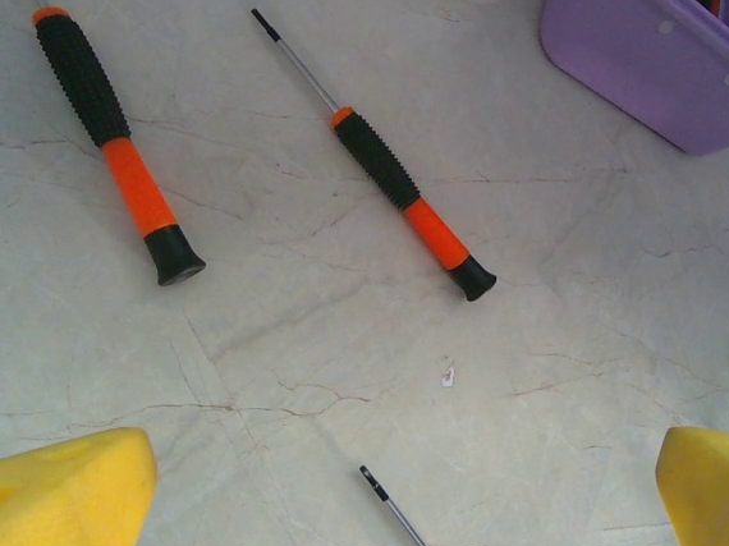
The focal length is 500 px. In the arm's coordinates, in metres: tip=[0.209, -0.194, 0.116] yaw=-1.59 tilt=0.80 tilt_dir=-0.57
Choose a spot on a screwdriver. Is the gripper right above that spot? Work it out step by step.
Screwdriver: at (362, 142)
Going straight down, the gripper lands at: (272, 416)
Gap right in the image: about 0.028 m
Gap up in the image: about 0.104 m
Image right, in the arm's axes = (cos(yaw), sin(yaw)) = (cos(-1.59), sin(-1.59)) = (-0.019, -1.000)
Image up, in the arm's axes = (-sin(yaw), cos(yaw)) = (1.000, -0.019)
Move = gap right * image right + gap up * image up = 0.028 * (-0.019, -1.000) + 0.104 * (1.000, -0.019) = (0.103, -0.030) m
Target = tip + move = (0.209, -0.194) + (0.103, -0.030) = (0.312, -0.224) m
Distance to move = sqrt(0.103^2 + (-0.030)^2) = 0.107 m
Lined up (within 0.02 m)? 0.107 >= 0.02, so no
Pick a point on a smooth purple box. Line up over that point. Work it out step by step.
Smooth purple box: at (620, 28)
Going straight down, the gripper lands at: (272, 416)
Gap right in the image: about 0.141 m
Gap up in the image: about 0.170 m
Image right, in the arm's axes = (cos(yaw), sin(yaw)) = (cos(-1.59), sin(-1.59)) = (-0.019, -1.000)
Image up, in the arm's axes = (-sin(yaw), cos(yaw)) = (1.000, -0.019)
Move = gap right * image right + gap up * image up = 0.141 * (-0.019, -1.000) + 0.170 * (1.000, -0.019) = (0.167, -0.144) m
Target = tip + move = (0.209, -0.194) + (0.167, -0.144) = (0.376, -0.338) m
Distance to move = sqrt(0.167^2 + (-0.144)^2) = 0.221 m
Lined up already (within 0.02 m)? 0.221 >= 0.02, so no
